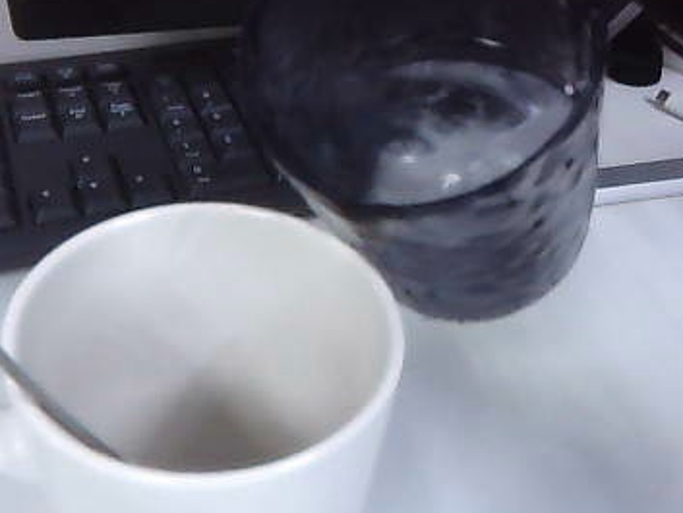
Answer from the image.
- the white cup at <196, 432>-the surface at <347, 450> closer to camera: the surface at <347, 450>
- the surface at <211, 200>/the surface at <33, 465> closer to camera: the surface at <33, 465>
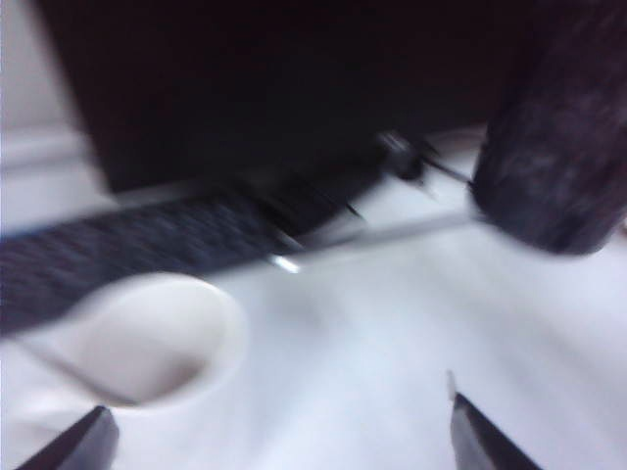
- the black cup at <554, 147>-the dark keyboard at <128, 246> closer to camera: the black cup
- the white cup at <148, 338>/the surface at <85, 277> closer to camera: the white cup at <148, 338>
